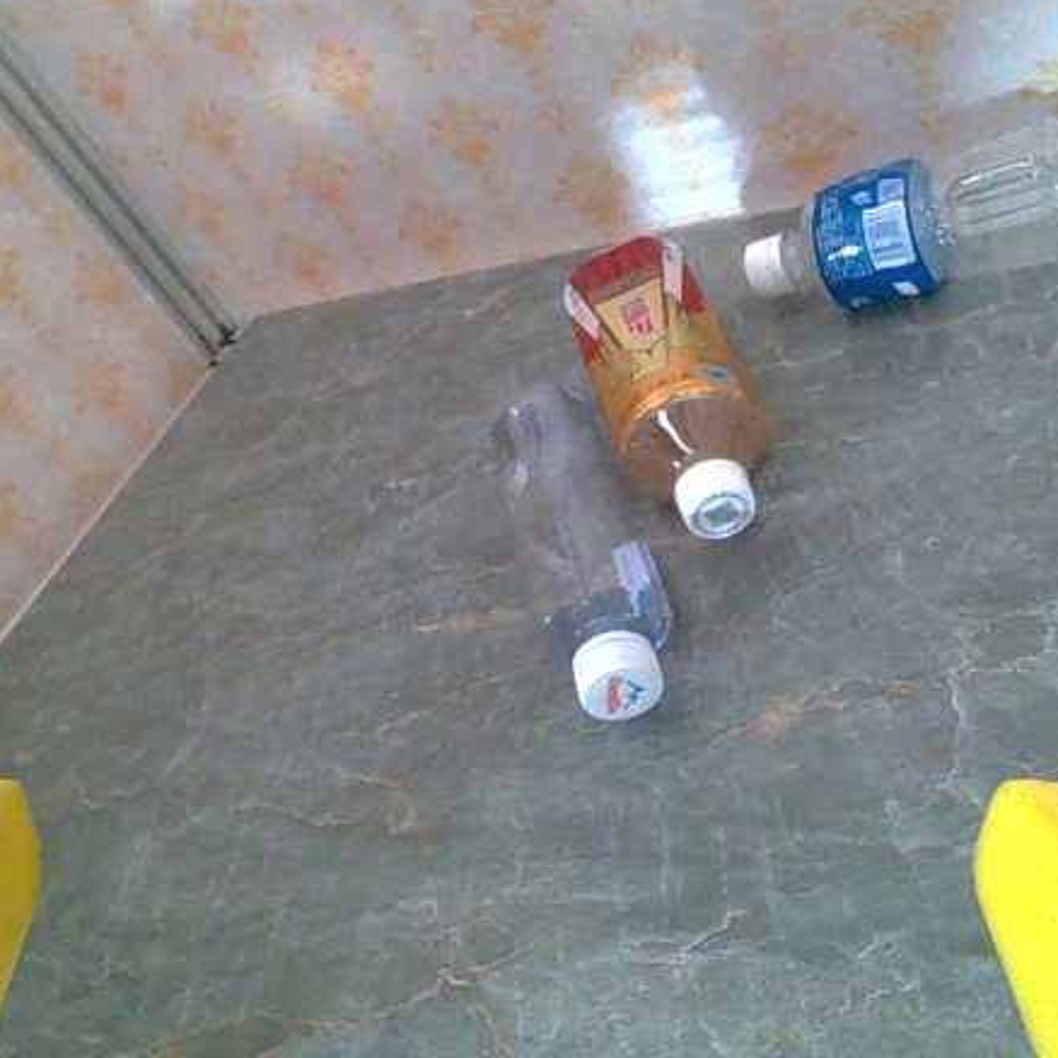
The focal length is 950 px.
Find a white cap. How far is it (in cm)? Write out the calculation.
Position in the image: (617, 665)
Endpoints: (609, 631), (626, 719)
Apparent span = sqrt((626 - 609)^2 + (719 - 631)^2) = 90 px
Real span ≈ 3.5 cm
Distance from the camera = focal length * real span / apparent span = 950 * 3.5 / 90 = 36.9 cm
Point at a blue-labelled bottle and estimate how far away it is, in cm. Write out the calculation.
Position in the image: (1018, 201)
Endpoints: (910, 160), (939, 283)
Apparent span = sqrt((939 - 910)^2 + (283 - 160)^2) = 126 px
Real span ≈ 5.8 cm
Distance from the camera = focal length * real span / apparent span = 950 * 5.8 / 126 = 43.7 cm
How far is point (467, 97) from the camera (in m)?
0.62
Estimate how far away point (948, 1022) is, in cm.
25.8
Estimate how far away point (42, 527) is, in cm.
77.1
